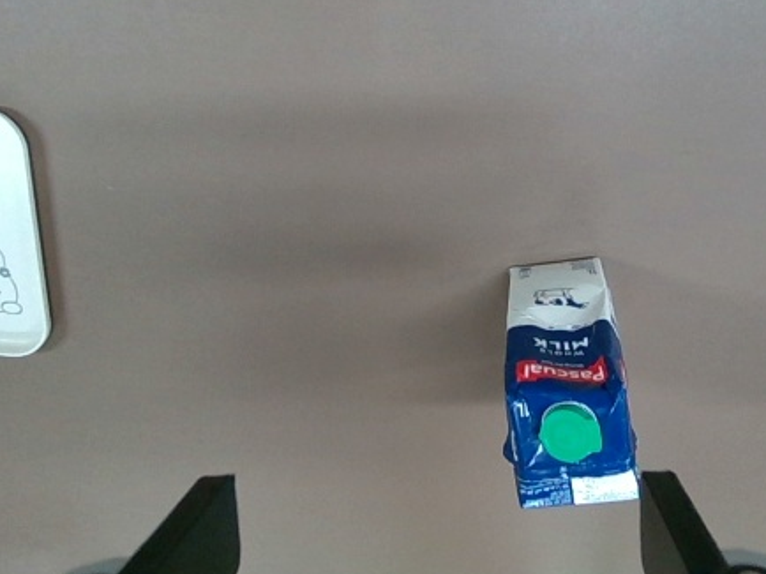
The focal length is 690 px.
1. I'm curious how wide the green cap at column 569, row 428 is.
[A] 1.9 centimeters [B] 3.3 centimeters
B
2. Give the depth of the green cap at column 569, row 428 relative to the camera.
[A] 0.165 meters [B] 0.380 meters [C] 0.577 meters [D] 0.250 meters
B
